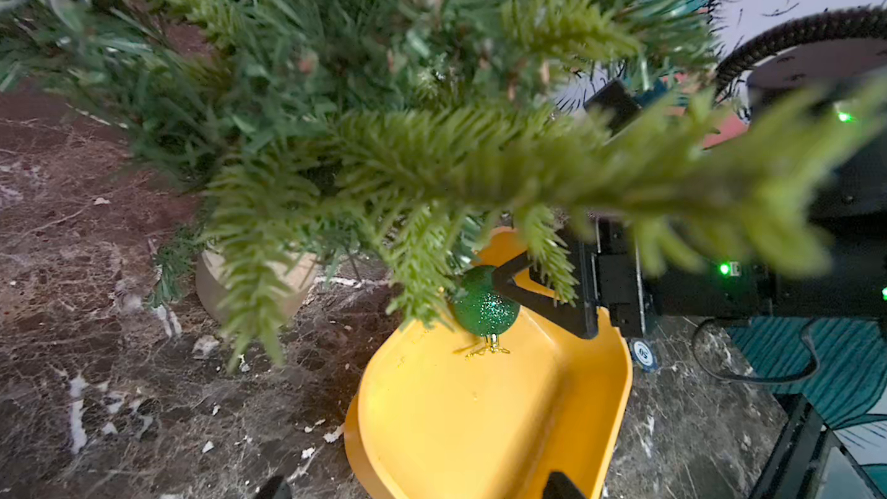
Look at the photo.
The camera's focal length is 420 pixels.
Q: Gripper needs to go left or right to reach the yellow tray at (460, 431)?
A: right
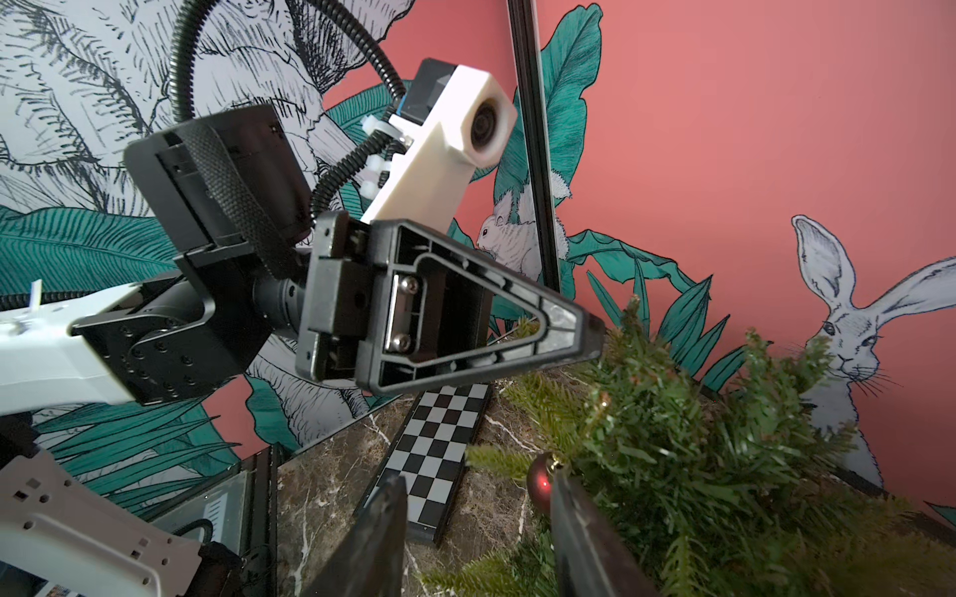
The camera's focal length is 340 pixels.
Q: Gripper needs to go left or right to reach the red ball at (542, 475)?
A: right
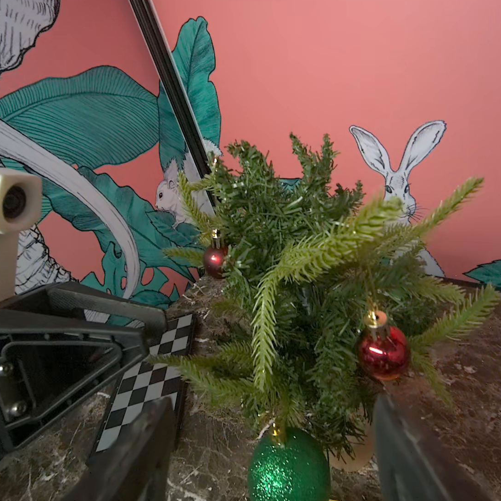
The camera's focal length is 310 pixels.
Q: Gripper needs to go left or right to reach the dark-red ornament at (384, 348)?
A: right
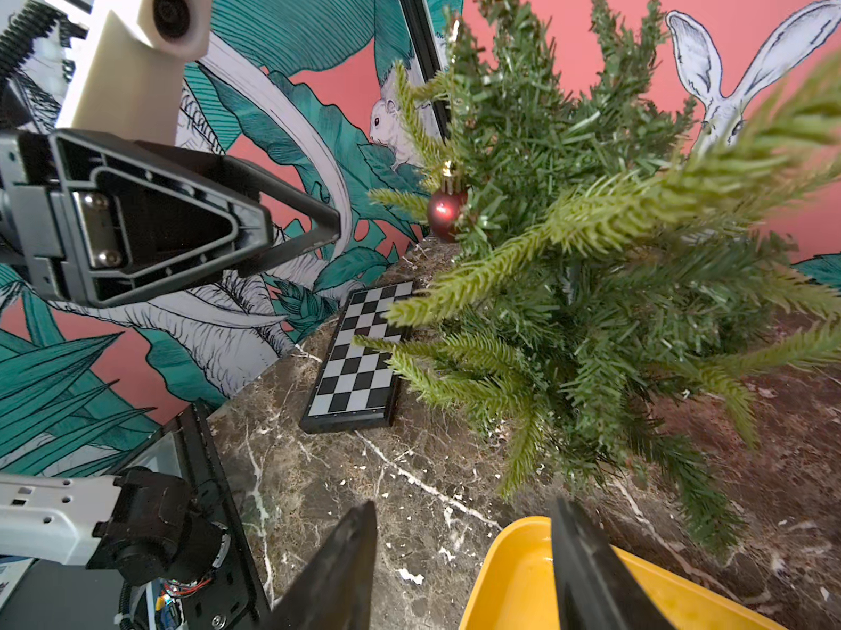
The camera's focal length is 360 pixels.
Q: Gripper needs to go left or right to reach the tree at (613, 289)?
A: right
